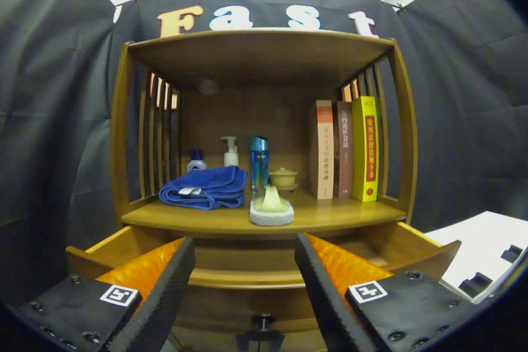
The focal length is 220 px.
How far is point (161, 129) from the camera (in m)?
0.57
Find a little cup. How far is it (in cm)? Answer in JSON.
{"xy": [283, 179], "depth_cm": 61.7}
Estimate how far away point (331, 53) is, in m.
0.43
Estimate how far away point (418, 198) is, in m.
0.88
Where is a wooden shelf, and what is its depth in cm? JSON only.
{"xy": [330, 215], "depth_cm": 38.0}
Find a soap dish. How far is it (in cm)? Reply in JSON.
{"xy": [272, 211], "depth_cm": 35.7}
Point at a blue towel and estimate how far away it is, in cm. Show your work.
Pixel: (205, 187)
Edge pixels: (159, 190), (244, 187)
Size in the image = √((244 − 159)² + (190 − 187)²) = 85 px
Physical size ≈ 19.7 cm
Depth = focal length × physical size / size in the image = 220 × 19.7 / 85 = 51.0 cm
